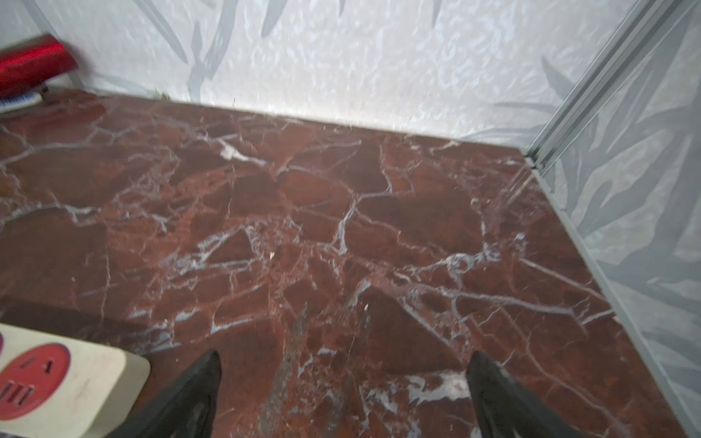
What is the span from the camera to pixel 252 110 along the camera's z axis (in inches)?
17.11

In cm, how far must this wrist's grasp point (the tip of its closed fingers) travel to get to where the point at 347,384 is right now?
11.2

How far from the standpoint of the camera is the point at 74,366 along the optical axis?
0.15 metres

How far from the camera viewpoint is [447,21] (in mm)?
330

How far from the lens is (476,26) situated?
331 millimetres

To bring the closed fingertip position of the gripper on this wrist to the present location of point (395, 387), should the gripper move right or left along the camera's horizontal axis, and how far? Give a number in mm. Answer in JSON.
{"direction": "right", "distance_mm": 40}

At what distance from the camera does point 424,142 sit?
1.266 feet

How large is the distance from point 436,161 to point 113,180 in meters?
0.41

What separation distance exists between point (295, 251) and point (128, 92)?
17.24 inches

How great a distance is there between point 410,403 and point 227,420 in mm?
129

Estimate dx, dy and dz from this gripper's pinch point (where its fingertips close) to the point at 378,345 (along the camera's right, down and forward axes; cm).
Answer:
(2.9, 4.6, 10.9)

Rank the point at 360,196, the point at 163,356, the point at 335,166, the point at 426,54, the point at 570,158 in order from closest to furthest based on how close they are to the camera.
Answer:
the point at 163,356, the point at 360,196, the point at 335,166, the point at 426,54, the point at 570,158

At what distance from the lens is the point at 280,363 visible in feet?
0.62

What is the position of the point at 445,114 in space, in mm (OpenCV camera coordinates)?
(173, -167, 415)

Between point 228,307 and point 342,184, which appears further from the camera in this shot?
point 342,184

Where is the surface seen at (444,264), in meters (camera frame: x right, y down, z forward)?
(0.107, 0.043, 0.257)

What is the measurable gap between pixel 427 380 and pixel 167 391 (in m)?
0.18

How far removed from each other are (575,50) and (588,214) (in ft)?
0.70

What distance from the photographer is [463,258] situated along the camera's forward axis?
265mm

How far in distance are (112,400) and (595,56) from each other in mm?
612

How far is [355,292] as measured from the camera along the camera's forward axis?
9.08 inches

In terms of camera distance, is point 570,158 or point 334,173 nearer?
point 334,173

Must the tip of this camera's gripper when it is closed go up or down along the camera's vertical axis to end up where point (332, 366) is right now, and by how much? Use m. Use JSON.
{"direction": "down", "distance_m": 0.055}

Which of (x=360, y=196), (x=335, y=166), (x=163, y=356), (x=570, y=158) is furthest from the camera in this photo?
(x=570, y=158)

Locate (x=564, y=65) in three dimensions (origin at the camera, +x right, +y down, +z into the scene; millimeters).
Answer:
(317, -206, 351)

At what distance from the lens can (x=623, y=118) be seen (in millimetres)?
326

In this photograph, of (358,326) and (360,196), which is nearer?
(358,326)
